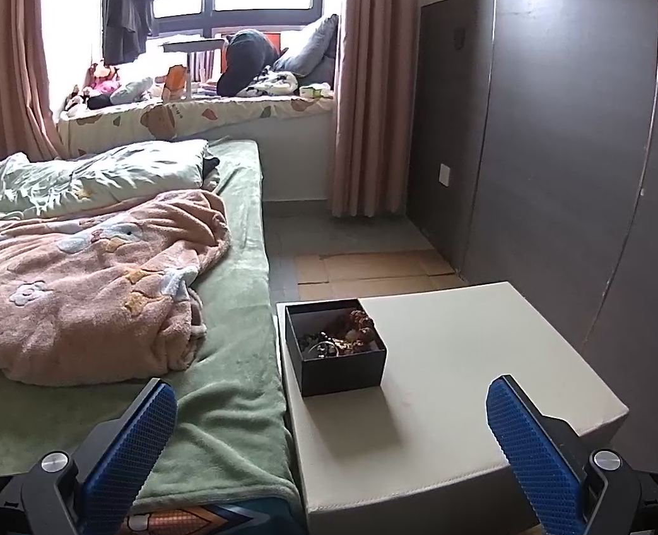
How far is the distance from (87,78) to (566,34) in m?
2.798

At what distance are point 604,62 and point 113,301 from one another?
3.869 feet

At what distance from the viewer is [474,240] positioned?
1508mm

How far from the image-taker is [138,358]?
455 mm

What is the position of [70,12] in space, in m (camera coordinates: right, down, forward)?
(-1.625, -1.610, 1.639)

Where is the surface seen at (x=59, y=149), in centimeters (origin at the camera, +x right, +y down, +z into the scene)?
(-147.6, -65.2, 168.4)

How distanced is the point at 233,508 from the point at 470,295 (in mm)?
536

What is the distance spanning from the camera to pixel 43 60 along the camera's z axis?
1433mm

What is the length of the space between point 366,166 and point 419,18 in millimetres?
887

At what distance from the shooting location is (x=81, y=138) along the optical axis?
67.58 inches

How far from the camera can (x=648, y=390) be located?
64.8 cm

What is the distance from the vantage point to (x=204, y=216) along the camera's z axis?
836 millimetres

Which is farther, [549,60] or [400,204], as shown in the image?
[400,204]

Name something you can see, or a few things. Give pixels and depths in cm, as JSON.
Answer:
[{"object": "small black box", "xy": [336, 350], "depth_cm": 48.6}, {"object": "pink blanket", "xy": [33, 290], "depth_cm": 49.1}, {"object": "bed", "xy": [216, 423], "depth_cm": 41.8}, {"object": "low white bench", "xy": [456, 372], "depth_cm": 50.6}]

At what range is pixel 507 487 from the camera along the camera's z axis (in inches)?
15.26

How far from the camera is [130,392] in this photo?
17.16 inches

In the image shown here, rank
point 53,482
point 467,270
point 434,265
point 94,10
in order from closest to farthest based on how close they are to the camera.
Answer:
point 53,482 < point 467,270 < point 434,265 < point 94,10

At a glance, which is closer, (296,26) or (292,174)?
(292,174)
